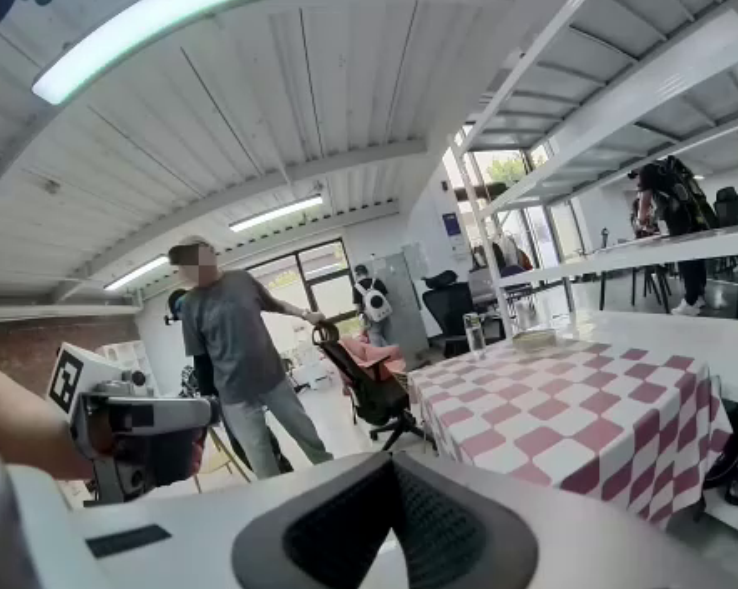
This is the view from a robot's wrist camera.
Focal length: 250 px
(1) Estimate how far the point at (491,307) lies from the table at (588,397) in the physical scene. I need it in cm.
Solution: 443.5 centimeters
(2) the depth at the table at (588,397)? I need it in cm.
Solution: 40.0 centimeters
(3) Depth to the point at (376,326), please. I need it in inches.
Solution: 136.9 inches
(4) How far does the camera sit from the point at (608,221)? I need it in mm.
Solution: 4271 millimeters
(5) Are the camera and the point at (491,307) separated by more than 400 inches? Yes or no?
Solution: no
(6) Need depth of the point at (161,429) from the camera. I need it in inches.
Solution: 6.3 inches
